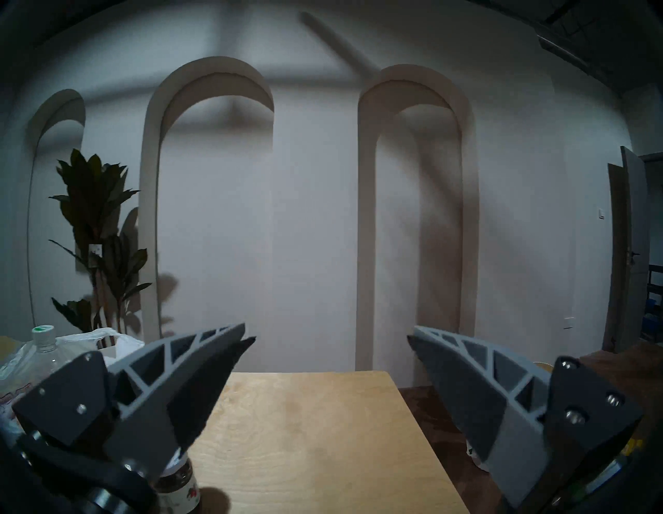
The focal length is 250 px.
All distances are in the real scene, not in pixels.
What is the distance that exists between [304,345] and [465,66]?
84.47 inches

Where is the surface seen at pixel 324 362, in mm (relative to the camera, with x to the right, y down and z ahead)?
(-24, 637, 1499)

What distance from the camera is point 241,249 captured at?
5.274ft

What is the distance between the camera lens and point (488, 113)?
4.996 ft

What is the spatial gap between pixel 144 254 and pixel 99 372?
156.9 cm

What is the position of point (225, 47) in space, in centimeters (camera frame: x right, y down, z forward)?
(-64.2, -131.1, 135.9)

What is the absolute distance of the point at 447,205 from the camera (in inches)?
67.54

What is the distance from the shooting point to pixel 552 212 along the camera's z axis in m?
1.587

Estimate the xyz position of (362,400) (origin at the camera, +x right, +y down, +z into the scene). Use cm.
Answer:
(6.2, 26.3, 44.4)

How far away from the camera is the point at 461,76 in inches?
59.10

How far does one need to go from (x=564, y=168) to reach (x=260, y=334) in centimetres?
254.2

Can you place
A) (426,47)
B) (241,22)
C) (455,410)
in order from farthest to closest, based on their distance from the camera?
1. (426,47)
2. (241,22)
3. (455,410)

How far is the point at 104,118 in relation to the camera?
1.301 m

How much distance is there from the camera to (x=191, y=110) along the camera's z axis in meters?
1.541

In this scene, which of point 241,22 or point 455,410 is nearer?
point 455,410

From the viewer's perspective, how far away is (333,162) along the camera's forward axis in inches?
57.10

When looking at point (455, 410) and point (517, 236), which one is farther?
point (517, 236)

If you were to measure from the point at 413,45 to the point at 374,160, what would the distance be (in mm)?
826

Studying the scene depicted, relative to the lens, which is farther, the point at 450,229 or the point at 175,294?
the point at 450,229

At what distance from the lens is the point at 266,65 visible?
139.0 cm

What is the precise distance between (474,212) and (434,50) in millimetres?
1135

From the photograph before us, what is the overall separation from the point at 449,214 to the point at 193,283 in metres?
1.803

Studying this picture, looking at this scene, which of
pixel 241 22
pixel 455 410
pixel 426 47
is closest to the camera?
pixel 455 410
